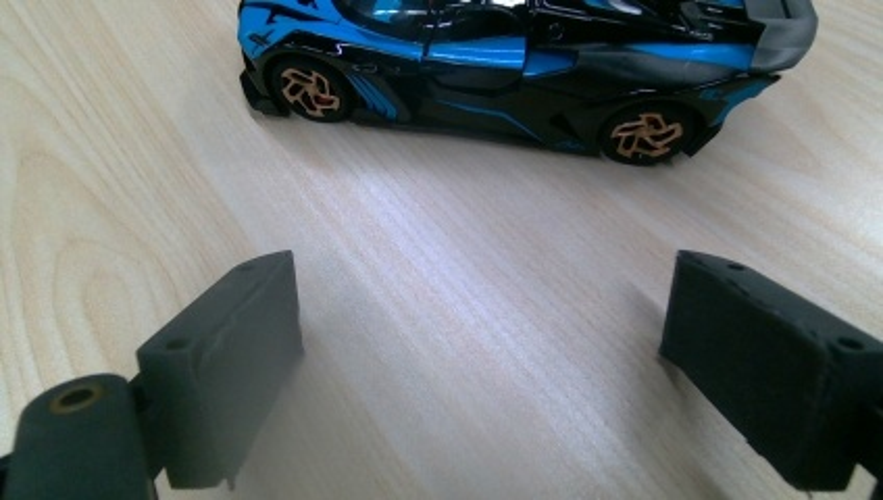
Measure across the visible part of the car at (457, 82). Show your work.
Real size ≈ 13.6 cm
Edge pixels: (242, 82), (773, 82)
Size in pixels = 773 - 242 = 531 px
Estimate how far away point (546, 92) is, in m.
0.11
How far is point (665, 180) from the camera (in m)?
0.12
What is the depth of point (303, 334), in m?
0.10
